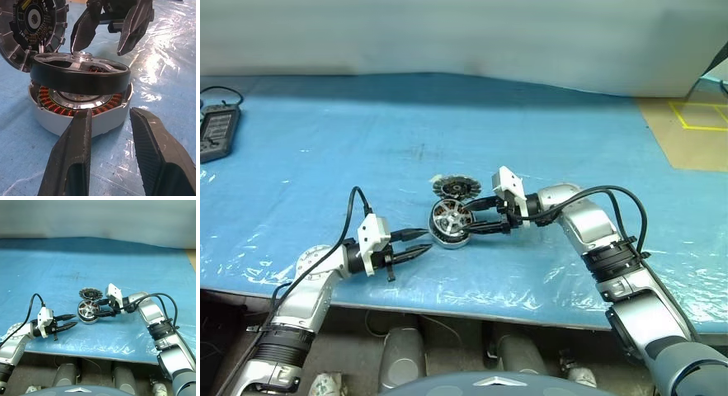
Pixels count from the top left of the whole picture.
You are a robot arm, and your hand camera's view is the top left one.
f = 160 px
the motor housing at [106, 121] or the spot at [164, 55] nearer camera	the motor housing at [106, 121]
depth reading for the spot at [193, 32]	41.8 centimeters
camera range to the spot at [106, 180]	11.7 centimeters
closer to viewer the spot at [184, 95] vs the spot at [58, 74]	the spot at [58, 74]
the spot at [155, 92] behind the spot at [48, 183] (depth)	15.4 centimeters
